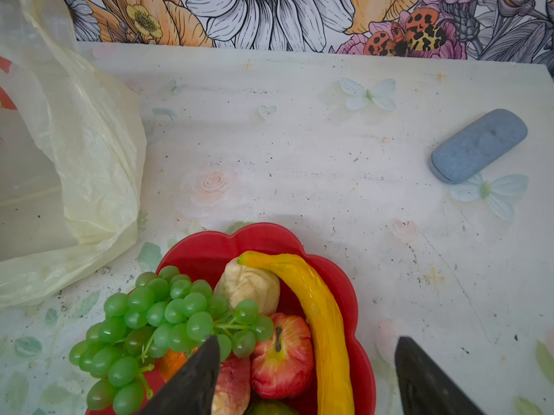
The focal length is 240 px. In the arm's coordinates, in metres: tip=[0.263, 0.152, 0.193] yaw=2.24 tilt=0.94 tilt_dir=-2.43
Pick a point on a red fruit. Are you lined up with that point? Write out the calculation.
Red fruit: at (282, 358)
Going straight down, the gripper lands at: (312, 347)
Offset right in the image ~ -0.025 m
Offset up in the image ~ -0.007 m
Image right, in the arm's axes = (cos(yaw), sin(yaw)) = (cos(2.24), sin(2.24)) = (-0.620, 0.784)
Image up, in the arm's axes = (-sin(yaw), cos(yaw)) = (-0.784, -0.620)
Move = offset right * image right + offset up * image up = -0.025 * (-0.620, 0.784) + (-0.007) * (-0.784, -0.620) = (0.021, -0.015) m
Goal = tip + move = (0.263, 0.152) + (0.021, -0.015) = (0.284, 0.137) m
Distance to move = sqrt(0.021**2 + (-0.015)**2) = 0.026 m
Lined up (within 0.02 m)? 0.026 >= 0.02, so no
